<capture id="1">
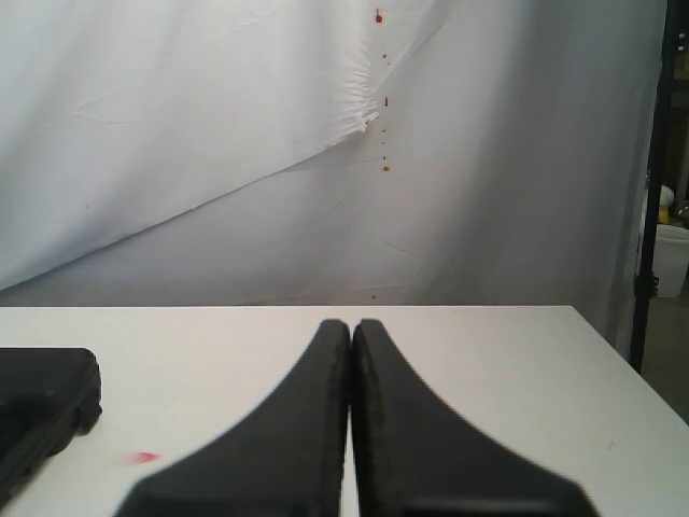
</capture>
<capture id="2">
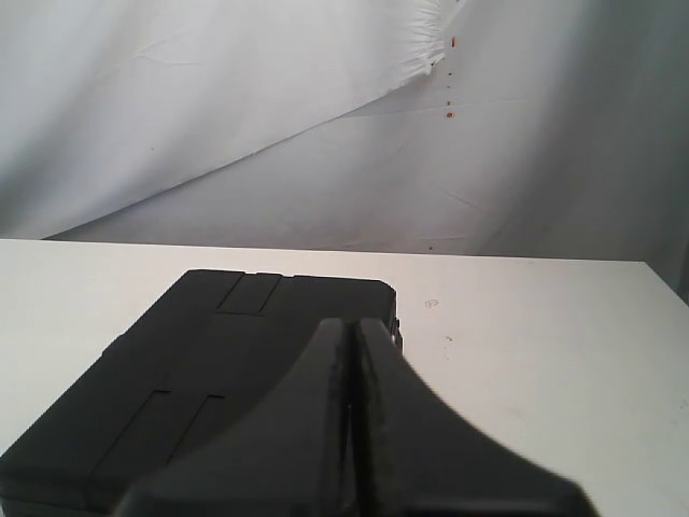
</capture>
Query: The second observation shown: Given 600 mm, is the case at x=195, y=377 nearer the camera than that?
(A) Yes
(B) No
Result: A
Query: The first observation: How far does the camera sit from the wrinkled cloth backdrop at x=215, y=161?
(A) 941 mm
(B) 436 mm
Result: A
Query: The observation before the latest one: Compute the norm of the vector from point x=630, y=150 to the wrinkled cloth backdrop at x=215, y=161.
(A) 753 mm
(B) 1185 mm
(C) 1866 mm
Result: A
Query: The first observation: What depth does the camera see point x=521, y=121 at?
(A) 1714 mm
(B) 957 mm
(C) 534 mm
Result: B
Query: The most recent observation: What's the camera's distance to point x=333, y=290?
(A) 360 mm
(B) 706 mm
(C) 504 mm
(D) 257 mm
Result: C
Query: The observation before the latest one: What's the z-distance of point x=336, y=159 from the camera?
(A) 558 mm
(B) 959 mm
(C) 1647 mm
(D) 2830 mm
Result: B
